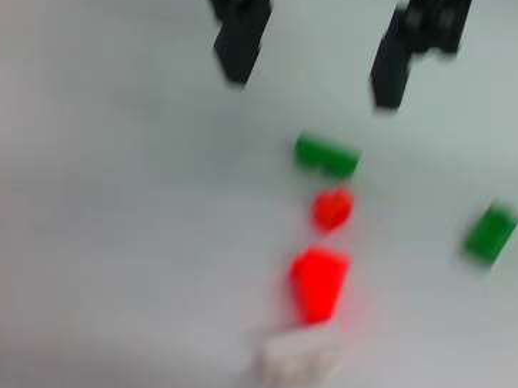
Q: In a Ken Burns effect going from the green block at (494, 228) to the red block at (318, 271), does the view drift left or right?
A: left
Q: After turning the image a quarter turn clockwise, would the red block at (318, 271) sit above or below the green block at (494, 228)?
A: above
